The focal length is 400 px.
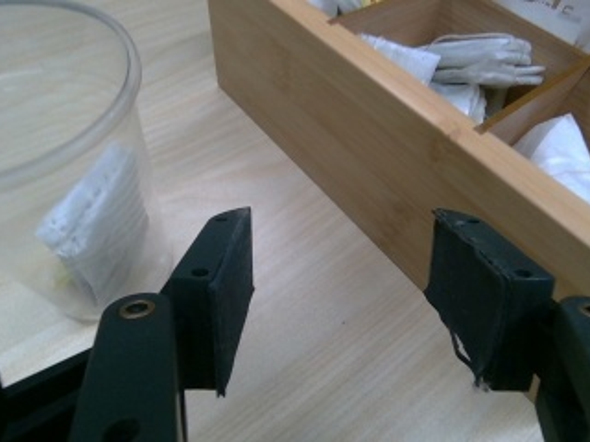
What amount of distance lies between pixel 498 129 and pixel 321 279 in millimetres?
89

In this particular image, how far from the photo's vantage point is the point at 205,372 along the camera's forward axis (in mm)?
76

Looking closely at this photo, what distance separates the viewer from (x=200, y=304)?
0.237 feet

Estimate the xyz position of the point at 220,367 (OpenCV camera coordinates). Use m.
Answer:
(-0.014, 0.027, 0.075)

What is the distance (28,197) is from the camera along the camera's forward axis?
0.300 ft

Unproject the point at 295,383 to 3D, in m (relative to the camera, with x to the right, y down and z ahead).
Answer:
(0.000, 0.060, 0.148)

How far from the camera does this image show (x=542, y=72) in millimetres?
160

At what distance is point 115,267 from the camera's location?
130 mm

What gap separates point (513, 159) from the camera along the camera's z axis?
11.3 cm

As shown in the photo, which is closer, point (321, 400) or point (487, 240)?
point (487, 240)

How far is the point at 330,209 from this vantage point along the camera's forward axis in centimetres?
19.3

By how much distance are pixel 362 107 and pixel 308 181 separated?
65mm

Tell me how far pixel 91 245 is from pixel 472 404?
5.56 inches

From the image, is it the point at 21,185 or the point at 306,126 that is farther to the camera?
the point at 306,126

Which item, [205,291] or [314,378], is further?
[314,378]

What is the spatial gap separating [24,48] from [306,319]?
0.131 m

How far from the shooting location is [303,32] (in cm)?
15.1
